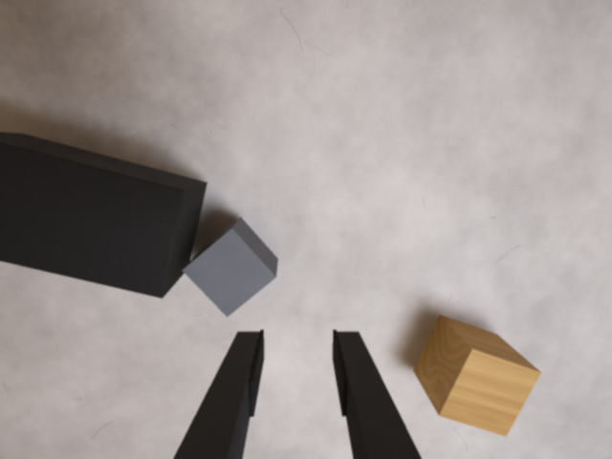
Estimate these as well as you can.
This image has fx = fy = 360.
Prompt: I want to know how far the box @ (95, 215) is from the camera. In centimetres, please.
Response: 18.6

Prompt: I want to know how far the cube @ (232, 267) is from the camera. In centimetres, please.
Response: 21.1

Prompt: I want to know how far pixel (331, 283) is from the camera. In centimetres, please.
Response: 25.7

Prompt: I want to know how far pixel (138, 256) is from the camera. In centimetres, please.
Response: 19.1

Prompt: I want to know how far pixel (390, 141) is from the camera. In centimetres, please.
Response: 23.9

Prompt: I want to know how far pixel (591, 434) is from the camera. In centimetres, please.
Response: 29.4

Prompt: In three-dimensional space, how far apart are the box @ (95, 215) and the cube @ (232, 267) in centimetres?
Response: 7.6

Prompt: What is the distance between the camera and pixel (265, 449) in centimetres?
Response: 28.3

